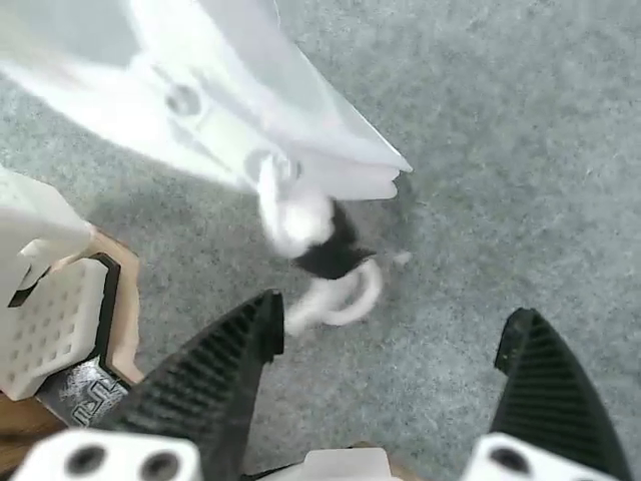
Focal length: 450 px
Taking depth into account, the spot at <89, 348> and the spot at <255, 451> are 10.9 cm apart.
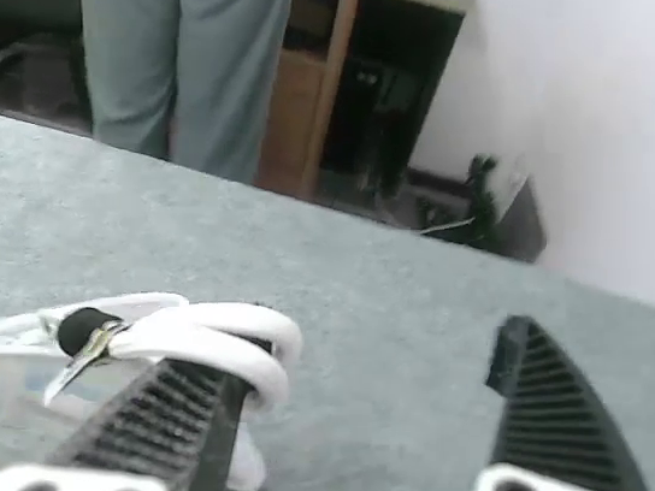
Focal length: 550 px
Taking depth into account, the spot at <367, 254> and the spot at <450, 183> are 131.7 cm apart.
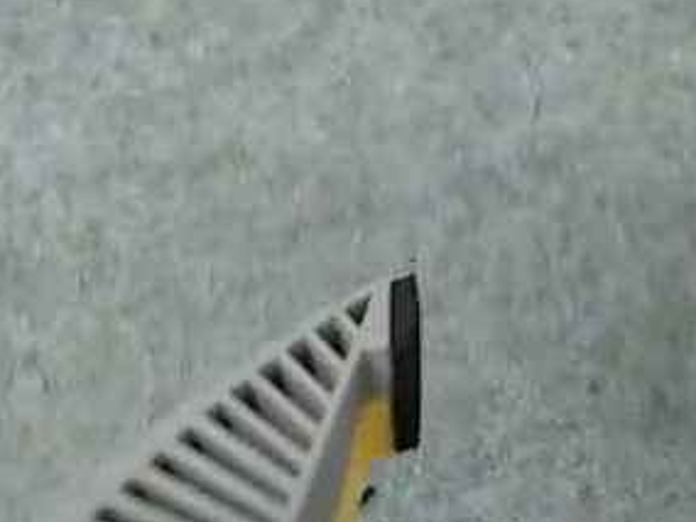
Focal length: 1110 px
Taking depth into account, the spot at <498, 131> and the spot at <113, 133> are 13.5 cm apart.
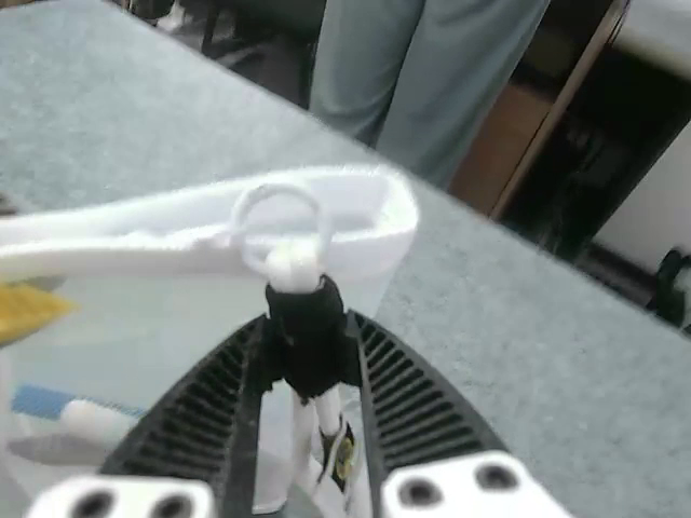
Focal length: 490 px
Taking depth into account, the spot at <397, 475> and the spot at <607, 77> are 136.6 cm apart.
